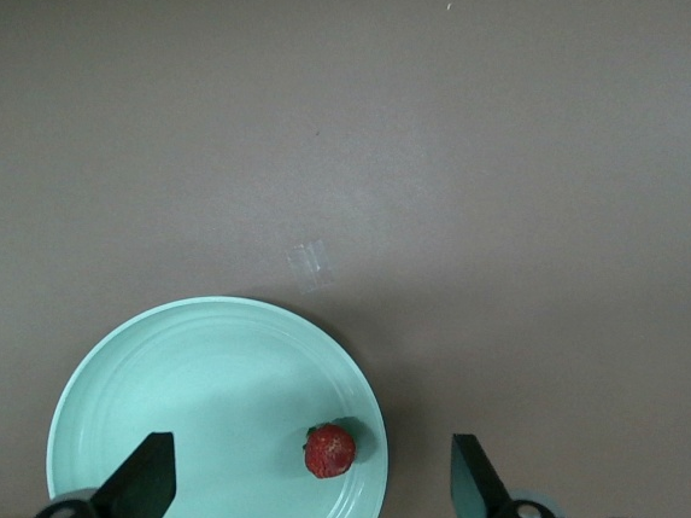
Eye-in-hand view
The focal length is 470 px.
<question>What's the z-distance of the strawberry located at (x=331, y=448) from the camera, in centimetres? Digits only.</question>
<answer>27.1</answer>
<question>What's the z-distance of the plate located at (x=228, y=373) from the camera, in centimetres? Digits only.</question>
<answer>29.3</answer>
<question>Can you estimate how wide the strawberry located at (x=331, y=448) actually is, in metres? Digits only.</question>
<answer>0.029</answer>
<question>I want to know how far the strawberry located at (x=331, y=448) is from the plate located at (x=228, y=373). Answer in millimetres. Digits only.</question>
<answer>79</answer>
